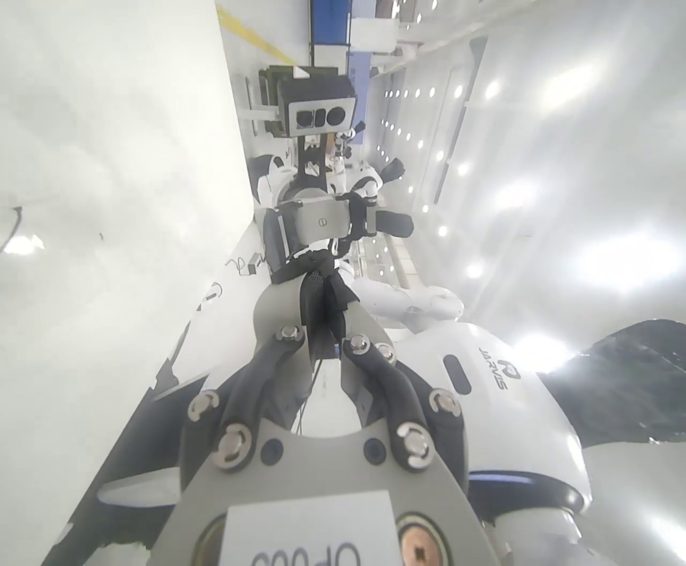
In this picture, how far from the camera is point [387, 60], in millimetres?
5434 mm
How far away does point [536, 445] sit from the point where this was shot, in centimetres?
32.5 cm
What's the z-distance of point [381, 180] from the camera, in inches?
95.2 in
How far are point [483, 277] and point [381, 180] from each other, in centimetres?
359.9 cm
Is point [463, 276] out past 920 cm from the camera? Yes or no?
no
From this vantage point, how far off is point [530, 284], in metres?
3.956 m
